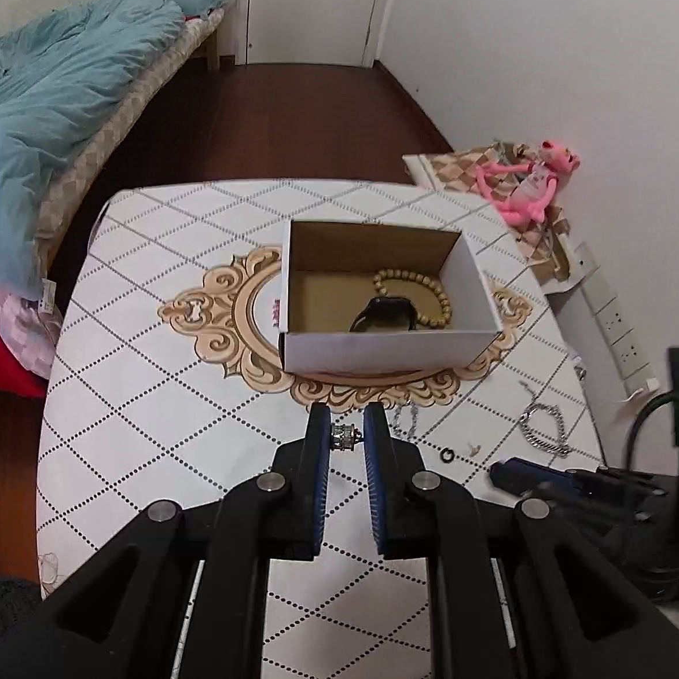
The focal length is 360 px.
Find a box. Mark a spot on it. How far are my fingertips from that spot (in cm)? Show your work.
Where the fingertips would meet: pixel (343, 412), depth ≈ 13.1 cm
Box: pixel (330, 264), depth ≈ 36.6 cm
Forward = object depth - fingertip depth = 36.6 - 13.1 = 23.5 cm
Right of the fingertips ≈ -1.4 cm
Down from the fingertips ≈ -9.2 cm
Straight-line distance = √(forward² + right² + down²) = √(23.5² + (-1.4)² + (-9.2)²) = 25.3 cm
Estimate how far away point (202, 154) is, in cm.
120.3
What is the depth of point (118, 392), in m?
0.27
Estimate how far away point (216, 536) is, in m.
0.06
